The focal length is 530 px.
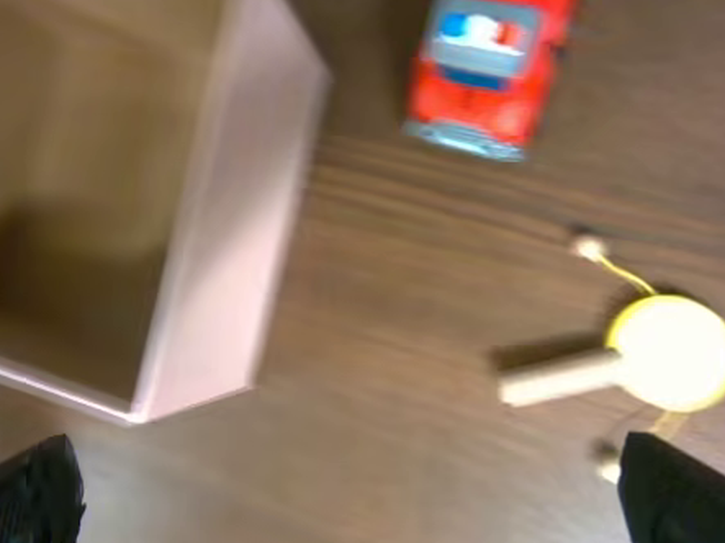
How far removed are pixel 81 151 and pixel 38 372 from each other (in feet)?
0.547

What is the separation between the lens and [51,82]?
0.328 metres

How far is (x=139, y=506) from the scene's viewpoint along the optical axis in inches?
11.96

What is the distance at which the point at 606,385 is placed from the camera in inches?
10.25

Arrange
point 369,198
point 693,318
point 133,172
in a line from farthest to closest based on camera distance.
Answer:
point 133,172 → point 369,198 → point 693,318

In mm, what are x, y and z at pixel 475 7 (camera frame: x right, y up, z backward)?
(45, 106, -215)

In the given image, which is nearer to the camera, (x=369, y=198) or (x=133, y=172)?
(x=369, y=198)

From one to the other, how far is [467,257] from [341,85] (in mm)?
119

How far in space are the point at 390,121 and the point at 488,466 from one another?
187 mm

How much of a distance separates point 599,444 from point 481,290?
92 millimetres

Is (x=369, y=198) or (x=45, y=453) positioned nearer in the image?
(x=45, y=453)

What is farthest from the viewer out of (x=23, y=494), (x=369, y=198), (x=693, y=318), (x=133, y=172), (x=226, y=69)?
(x=133, y=172)

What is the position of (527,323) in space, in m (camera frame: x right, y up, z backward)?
(0.082, -0.026, -0.270)

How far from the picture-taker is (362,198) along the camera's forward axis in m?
0.291

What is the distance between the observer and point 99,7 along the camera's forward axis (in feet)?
0.899

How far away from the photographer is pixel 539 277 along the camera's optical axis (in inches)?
10.64

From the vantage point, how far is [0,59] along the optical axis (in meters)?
0.292

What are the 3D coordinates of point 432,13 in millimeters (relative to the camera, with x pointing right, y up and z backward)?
(38, 141, -290)

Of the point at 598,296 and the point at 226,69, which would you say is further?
the point at 598,296

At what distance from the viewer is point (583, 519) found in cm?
25.8

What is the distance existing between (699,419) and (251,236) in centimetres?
22.6

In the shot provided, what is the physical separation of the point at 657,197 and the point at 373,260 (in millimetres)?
142

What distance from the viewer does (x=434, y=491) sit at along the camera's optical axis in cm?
27.2
